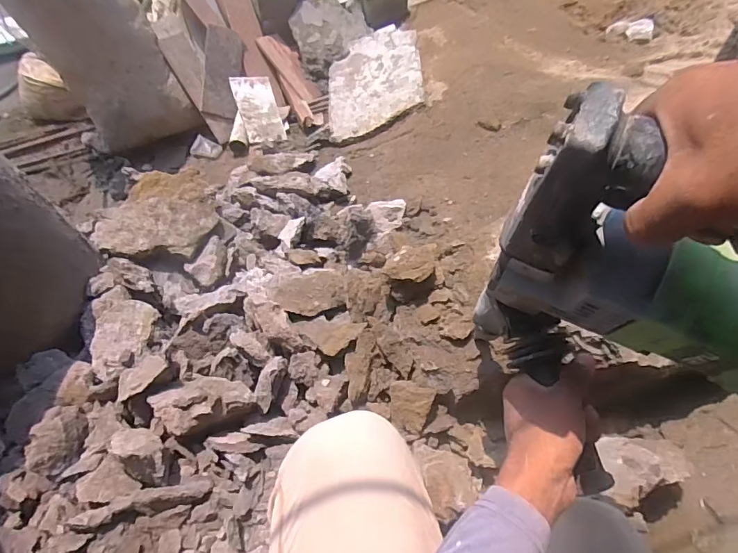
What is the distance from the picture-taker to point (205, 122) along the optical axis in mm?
1536

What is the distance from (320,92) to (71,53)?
0.77 metres

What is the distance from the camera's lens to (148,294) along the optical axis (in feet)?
3.29

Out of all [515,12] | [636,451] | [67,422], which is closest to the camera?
[636,451]

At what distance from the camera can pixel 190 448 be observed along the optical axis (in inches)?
30.87

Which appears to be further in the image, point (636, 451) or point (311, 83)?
point (311, 83)

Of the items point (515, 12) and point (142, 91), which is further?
point (515, 12)

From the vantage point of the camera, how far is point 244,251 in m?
1.11

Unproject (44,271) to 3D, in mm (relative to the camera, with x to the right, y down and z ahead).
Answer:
(-635, -10, 914)

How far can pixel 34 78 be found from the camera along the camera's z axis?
1588mm

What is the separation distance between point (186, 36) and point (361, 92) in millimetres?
578

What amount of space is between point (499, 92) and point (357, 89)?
18.21 inches

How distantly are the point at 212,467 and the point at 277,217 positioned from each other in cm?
56.7

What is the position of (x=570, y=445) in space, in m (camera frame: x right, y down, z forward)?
(0.161, 0.135, 0.373)

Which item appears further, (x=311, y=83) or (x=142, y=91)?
(x=311, y=83)

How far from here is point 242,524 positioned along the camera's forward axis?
2.394ft

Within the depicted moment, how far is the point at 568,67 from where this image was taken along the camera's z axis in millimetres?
1597

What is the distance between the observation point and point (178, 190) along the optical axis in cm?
108.7

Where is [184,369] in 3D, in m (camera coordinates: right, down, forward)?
(-0.336, 0.169, 0.849)

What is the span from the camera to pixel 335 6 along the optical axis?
167.7 cm

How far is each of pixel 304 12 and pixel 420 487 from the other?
1.67 meters

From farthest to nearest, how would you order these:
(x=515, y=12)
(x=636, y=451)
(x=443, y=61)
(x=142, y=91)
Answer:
1. (x=515, y=12)
2. (x=443, y=61)
3. (x=142, y=91)
4. (x=636, y=451)

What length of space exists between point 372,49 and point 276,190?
0.78 metres
